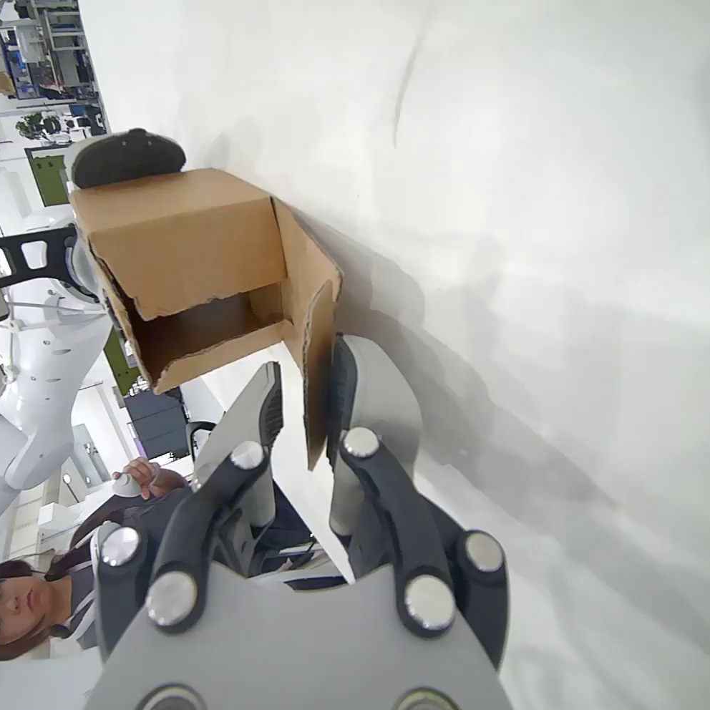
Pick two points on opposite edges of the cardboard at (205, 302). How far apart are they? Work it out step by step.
Real span ~ 10.1 cm
Opposite edges: (163, 391), (261, 190)
Apparent span = sqrt((261 - 163)**2 + (391 - 190)**2) = 224 px
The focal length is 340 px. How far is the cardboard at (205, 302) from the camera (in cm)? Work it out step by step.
Depth = focal length * real span / apparent span = 340 * 10.1 / 224 = 15.3 cm
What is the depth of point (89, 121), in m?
4.214
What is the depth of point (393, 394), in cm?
9.3
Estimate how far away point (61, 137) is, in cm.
437.5
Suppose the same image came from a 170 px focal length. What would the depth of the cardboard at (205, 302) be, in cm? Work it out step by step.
Depth = focal length * real span / apparent span = 170 * 10.1 / 224 = 7.7 cm
